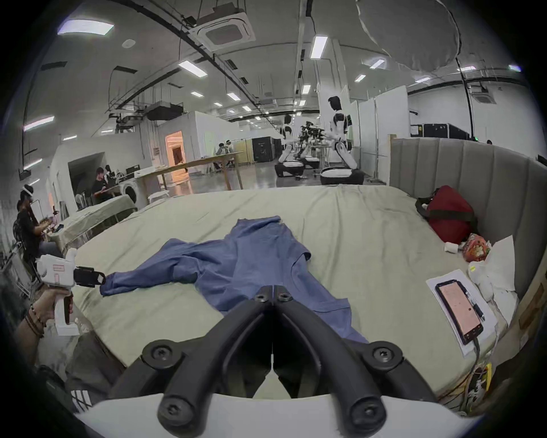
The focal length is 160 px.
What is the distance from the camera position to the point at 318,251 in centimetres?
40.6

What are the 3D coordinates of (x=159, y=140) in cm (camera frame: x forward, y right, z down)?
(590.5, -549.9, -378.7)

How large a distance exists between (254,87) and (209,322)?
918.4cm

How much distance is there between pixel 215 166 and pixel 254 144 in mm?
2111

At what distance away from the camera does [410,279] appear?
0.26 metres

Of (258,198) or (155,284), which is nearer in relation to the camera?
(155,284)

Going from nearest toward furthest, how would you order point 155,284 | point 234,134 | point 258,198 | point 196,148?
point 155,284, point 258,198, point 196,148, point 234,134

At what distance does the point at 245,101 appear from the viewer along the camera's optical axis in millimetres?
6432

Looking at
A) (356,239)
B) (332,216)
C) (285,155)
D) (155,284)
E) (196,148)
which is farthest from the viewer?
(196,148)

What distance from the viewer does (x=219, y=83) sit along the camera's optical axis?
5.18 meters

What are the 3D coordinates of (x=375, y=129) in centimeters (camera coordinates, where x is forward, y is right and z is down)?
(248.3, 202.1, -178.9)

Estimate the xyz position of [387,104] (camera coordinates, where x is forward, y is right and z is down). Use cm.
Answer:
(183.1, 194.9, -195.0)

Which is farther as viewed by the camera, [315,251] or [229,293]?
[315,251]

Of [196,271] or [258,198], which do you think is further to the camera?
[258,198]

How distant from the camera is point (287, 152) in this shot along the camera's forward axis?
3636 millimetres

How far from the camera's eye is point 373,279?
29.0cm

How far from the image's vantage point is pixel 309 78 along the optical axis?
491.4 cm

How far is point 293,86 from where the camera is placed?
20.138ft

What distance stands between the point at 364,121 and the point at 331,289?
398.7 cm

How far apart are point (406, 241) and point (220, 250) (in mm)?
548

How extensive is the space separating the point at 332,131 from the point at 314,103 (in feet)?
19.98

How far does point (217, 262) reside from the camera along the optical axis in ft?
1.17

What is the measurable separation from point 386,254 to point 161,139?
28.902 ft
